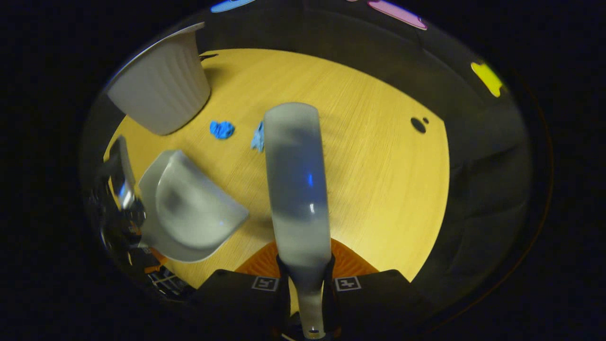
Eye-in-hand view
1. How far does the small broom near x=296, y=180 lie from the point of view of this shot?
approximately 3.3 inches
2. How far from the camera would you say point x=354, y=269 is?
approximately 3.1 inches
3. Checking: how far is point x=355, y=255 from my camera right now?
approximately 3.8 inches
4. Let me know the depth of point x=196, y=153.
approximately 7.9 inches
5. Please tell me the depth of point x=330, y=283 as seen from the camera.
approximately 2.5 inches
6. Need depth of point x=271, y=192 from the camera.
approximately 3.5 inches
